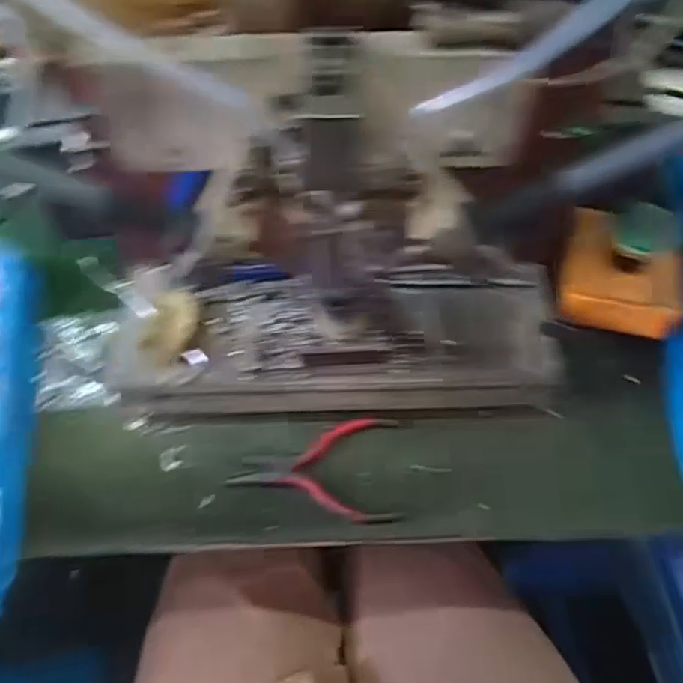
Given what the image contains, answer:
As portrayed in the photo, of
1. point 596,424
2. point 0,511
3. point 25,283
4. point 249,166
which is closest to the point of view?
point 249,166

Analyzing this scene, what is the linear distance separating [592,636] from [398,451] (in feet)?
1.128

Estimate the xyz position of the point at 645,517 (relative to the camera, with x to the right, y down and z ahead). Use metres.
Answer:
(0.282, 0.163, 0.556)

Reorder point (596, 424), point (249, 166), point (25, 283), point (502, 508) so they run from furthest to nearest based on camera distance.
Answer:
point (502, 508)
point (596, 424)
point (25, 283)
point (249, 166)

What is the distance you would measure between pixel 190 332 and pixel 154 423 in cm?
8.2

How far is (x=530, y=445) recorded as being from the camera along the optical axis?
632mm

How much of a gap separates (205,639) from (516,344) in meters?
0.354

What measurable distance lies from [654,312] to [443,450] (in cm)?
16.8

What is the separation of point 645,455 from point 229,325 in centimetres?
39.7

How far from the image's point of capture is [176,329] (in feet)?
1.331

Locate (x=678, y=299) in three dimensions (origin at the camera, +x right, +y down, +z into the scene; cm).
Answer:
(22.1, -2.8, 39.4)

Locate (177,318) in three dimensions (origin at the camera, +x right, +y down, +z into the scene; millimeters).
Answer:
(-111, -16, 407)

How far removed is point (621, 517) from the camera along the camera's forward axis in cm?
57.4

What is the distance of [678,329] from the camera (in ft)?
1.305

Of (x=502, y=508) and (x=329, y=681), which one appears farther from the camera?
(x=502, y=508)

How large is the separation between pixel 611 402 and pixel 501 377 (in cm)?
22.3

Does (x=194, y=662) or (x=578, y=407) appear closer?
(x=194, y=662)

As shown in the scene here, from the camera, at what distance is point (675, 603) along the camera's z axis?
22.53 inches

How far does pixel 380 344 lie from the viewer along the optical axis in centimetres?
36.9

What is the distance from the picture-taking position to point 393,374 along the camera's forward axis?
0.410 m

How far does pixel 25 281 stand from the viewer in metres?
0.477

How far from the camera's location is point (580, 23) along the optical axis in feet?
0.618

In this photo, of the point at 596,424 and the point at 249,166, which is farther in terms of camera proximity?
the point at 596,424
